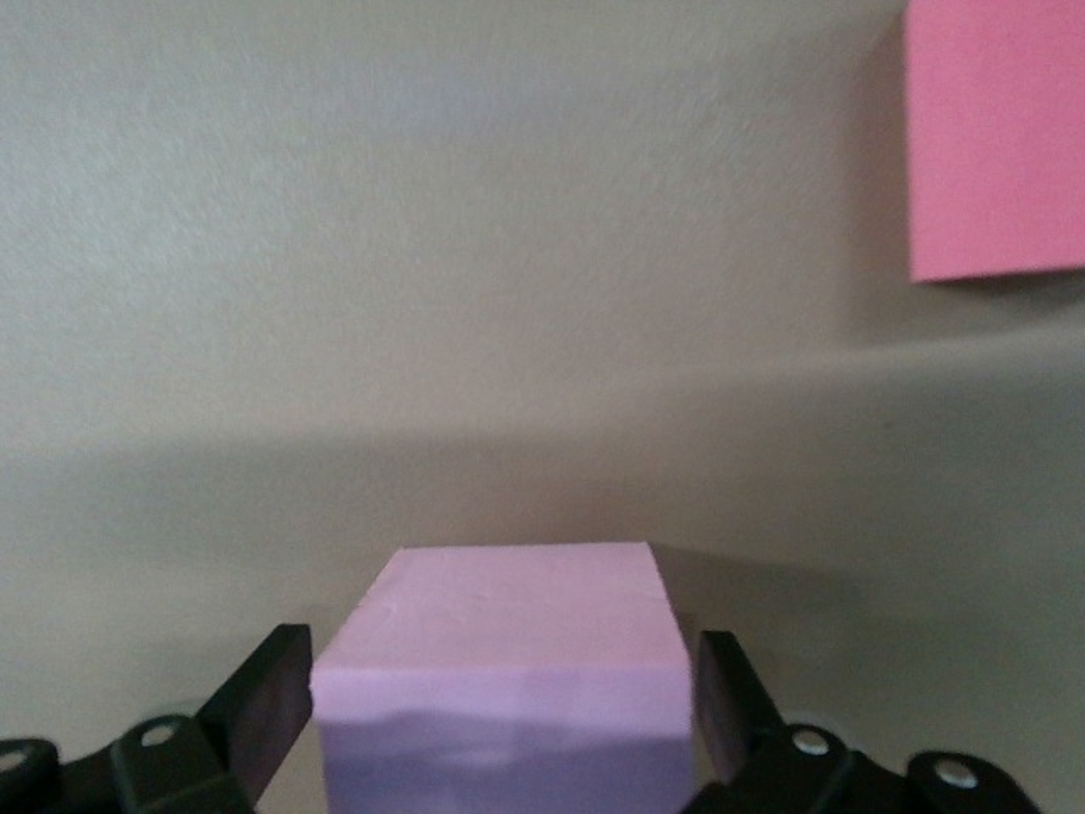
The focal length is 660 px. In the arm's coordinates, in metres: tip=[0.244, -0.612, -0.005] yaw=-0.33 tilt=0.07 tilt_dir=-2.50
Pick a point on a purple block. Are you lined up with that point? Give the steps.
Purple block: pixel (502, 679)
Where the gripper would land: (506, 660)
Offset right in the image ≈ 0.005 m
Offset up in the image ≈ 0.027 m (as if seen from straight overhead; perspective puts the point's pixel below the landing spot)
Image right, in the arm's axes = (cos(yaw), sin(yaw)) = (cos(-0.33), sin(-0.33)) = (0.946, -0.324)
Image up, in the arm's axes = (-sin(yaw), cos(yaw)) = (0.324, 0.946)
Move = offset right * image right + offset up * image up = 0.005 * (0.946, -0.324) + 0.027 * (0.324, 0.946) = (0.013, 0.024) m
Target = tip + move = (0.244, -0.612) + (0.013, 0.024) = (0.257, -0.588) m
Length of the move = sqrt(0.013^2 + 0.024^2) = 0.027 m
Lined up (within 0.02 m)? 0.027 >= 0.02, so no
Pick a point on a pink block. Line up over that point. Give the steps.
Pink block: pixel (995, 134)
Where the gripper would land: (506, 660)
Offset right in the image ≈ 0.089 m
Offset up in the image ≈ 0.115 m
Image right, in the arm's axes = (cos(yaw), sin(yaw)) = (cos(-0.33), sin(-0.33)) = (0.946, -0.324)
Image up, in the arm's axes = (-sin(yaw), cos(yaw)) = (0.324, 0.946)
Move = offset right * image right + offset up * image up = 0.089 * (0.946, -0.324) + 0.115 * (0.324, 0.946) = (0.121, 0.080) m
Target = tip + move = (0.244, -0.612) + (0.121, 0.080) = (0.365, -0.532) m
Length of the move = sqrt(0.121^2 + 0.080^2) = 0.145 m
Lined up before the move (within 0.02 m)? 0.145 >= 0.02, so no
